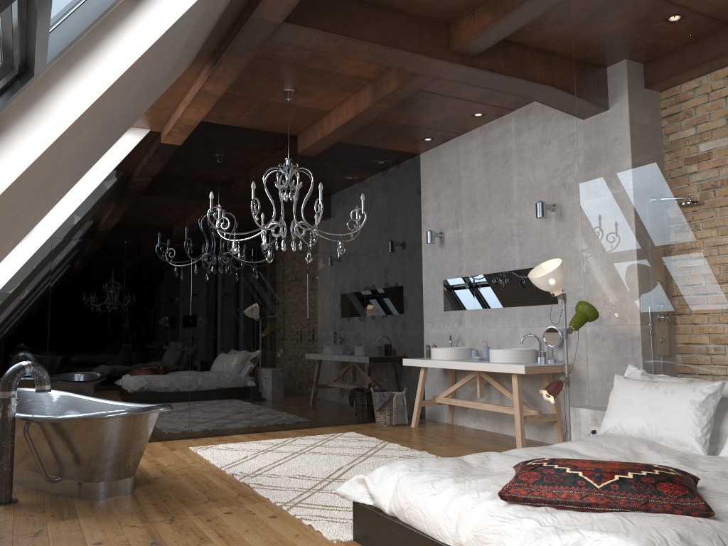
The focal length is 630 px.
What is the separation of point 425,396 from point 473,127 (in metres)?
3.29

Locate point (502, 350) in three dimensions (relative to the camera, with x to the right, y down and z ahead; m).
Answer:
(1.31, 0.73, 5.94)

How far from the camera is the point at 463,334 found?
23.7 feet

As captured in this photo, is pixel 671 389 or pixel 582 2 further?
pixel 582 2

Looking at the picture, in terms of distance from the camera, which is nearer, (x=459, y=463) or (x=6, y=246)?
(x=459, y=463)

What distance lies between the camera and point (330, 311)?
24.1 ft

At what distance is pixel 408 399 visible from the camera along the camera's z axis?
7738 millimetres

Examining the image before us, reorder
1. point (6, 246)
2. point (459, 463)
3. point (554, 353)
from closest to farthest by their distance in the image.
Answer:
point (459, 463), point (6, 246), point (554, 353)

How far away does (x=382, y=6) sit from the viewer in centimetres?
447

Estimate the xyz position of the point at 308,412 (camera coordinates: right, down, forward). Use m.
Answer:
(-0.63, 1.57, 7.10)

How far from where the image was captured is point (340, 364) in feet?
24.1

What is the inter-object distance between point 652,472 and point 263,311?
16.7 feet

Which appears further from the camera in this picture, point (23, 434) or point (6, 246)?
point (23, 434)

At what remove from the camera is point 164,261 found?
6.50m

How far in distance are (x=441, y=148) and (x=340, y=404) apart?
10.9 feet

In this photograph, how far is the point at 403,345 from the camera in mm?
7773

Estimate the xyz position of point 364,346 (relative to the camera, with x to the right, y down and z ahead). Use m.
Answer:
(0.00, 0.88, 7.51)

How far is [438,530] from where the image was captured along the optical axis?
8.54ft

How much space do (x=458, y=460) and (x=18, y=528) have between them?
96.4 inches

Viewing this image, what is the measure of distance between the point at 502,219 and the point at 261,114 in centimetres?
277

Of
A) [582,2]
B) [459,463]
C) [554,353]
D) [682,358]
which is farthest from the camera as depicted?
[554,353]

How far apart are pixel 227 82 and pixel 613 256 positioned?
3276 mm

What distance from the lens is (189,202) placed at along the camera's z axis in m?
6.68
